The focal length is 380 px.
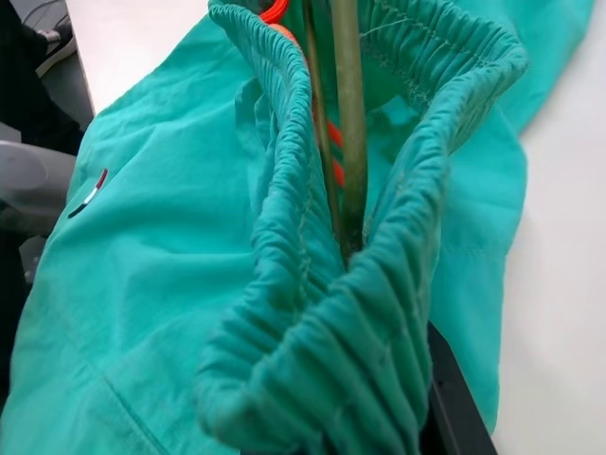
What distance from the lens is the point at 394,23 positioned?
0.108 meters

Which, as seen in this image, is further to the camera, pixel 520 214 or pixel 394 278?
pixel 520 214

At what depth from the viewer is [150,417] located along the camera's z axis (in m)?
0.115

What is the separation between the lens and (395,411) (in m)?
0.062

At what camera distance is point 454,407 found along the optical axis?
0.064 metres

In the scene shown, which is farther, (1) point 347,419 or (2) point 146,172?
(2) point 146,172

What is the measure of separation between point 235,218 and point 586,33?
0.197 meters

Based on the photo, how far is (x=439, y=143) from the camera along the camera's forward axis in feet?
0.212

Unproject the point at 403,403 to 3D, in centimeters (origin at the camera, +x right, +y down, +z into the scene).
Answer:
(1.8, 3.0, 6.2)

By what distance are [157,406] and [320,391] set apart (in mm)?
80

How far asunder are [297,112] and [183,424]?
98mm

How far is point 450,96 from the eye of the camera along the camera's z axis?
2.77 inches

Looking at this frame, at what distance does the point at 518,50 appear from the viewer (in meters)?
0.085

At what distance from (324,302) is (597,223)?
162 millimetres

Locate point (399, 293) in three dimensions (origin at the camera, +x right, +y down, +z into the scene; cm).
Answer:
(1.7, 1.1, 6.2)

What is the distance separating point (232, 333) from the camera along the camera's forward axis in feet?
0.212

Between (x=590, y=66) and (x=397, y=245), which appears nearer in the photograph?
(x=397, y=245)
